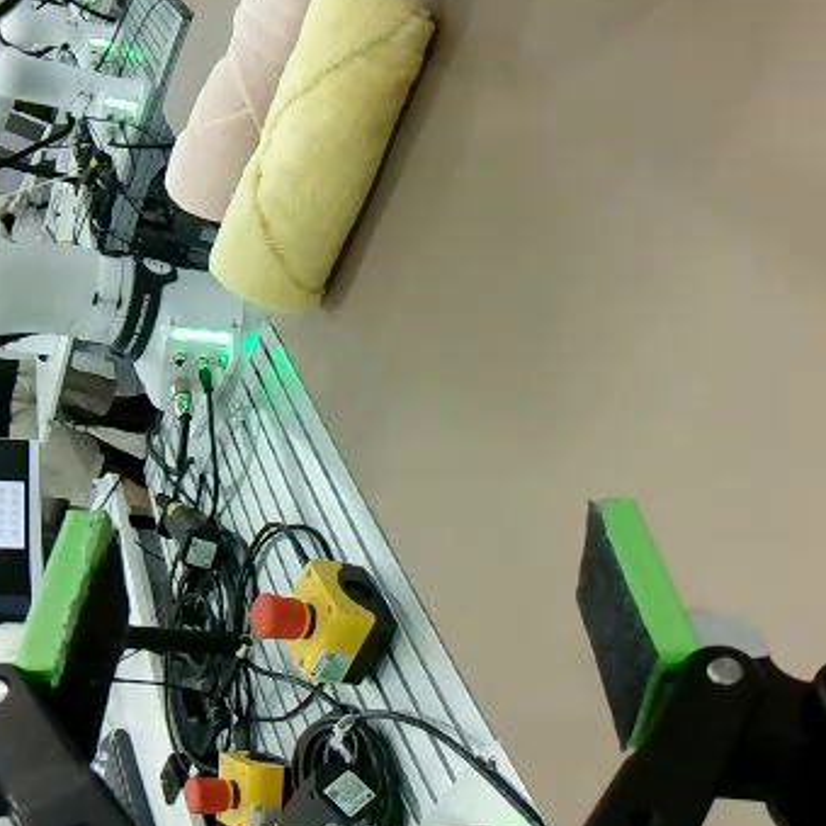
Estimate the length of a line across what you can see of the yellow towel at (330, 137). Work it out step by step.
Physical size: about 7.2 cm
Edges: (271, 113), (379, 157)
Apparent size = sqrt((379 - 271)^2 + (157 - 113)^2) = 117 px
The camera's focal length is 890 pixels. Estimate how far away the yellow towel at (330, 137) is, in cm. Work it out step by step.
Distance = focal length * physical size / apparent size = 890 * 7.2 / 117 = 54.8 cm
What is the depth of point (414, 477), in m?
0.447
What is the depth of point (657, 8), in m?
0.361
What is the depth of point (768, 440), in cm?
26.8
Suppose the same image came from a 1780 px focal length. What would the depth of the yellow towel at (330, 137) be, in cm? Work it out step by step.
Distance = focal length * physical size / apparent size = 1780 * 7.2 / 117 = 109.5 cm
